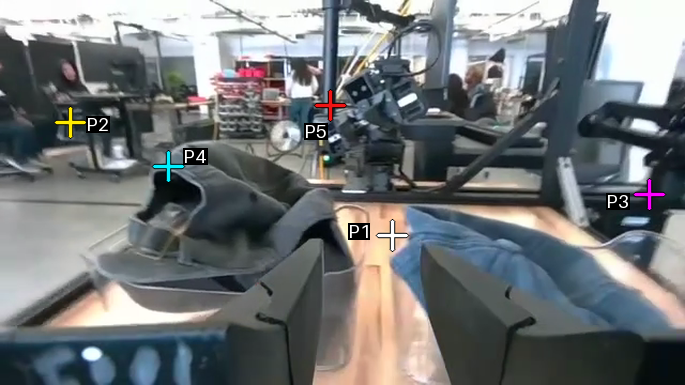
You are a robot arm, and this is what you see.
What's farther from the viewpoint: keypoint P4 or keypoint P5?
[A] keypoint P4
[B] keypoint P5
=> [B]
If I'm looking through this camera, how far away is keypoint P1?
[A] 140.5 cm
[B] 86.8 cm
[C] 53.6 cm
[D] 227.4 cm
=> [C]
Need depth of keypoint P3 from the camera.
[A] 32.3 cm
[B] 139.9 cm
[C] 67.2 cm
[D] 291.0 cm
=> [C]
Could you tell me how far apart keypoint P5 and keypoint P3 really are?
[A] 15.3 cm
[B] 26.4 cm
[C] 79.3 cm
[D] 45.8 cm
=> [C]
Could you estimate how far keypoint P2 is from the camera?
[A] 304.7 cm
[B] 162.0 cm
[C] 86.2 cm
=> [A]
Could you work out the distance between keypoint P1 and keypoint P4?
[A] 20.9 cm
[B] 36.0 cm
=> [B]
